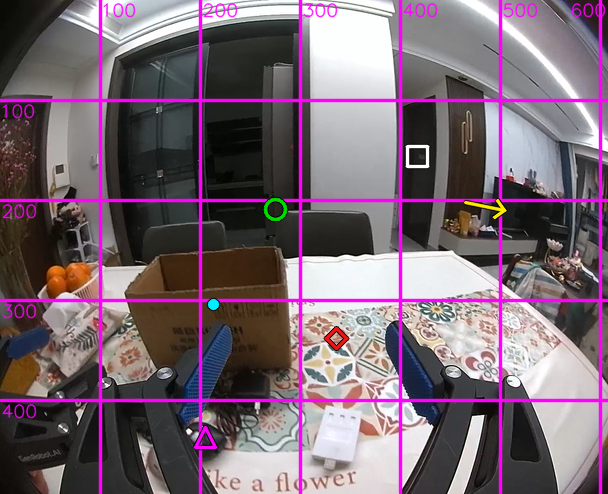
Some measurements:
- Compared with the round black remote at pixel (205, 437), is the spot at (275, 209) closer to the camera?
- no
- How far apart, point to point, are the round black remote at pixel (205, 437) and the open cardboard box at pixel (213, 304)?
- about 16.7 cm
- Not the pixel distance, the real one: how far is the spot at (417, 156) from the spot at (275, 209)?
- about 246.2 cm
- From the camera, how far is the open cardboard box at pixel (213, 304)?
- about 26.9 cm
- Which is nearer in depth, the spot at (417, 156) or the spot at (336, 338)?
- the spot at (336, 338)
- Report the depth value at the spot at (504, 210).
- about 228.8 cm
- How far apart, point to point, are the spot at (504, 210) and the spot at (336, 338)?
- about 333.2 cm
